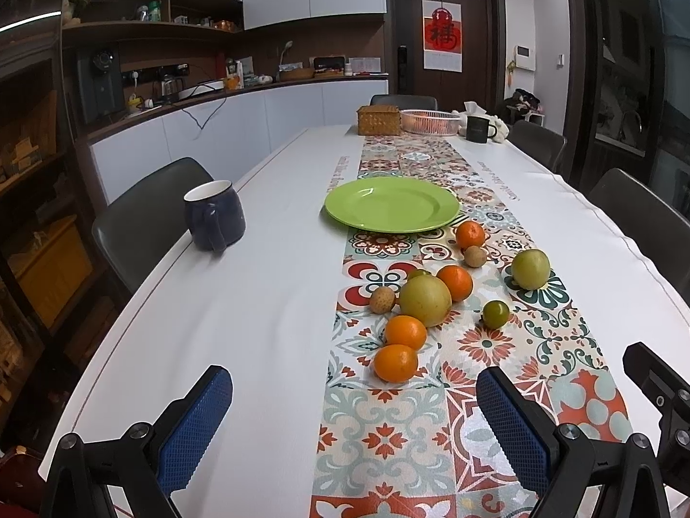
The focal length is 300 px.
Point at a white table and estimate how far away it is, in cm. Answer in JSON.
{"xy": [242, 342], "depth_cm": 27.6}
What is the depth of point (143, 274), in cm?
40.0
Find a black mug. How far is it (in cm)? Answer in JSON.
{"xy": [478, 129], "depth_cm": 91.5}
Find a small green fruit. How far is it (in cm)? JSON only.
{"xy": [495, 313], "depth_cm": 26.3}
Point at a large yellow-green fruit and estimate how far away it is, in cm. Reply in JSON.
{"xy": [425, 300], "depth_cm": 25.7}
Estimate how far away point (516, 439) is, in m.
0.073
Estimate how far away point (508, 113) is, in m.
1.896
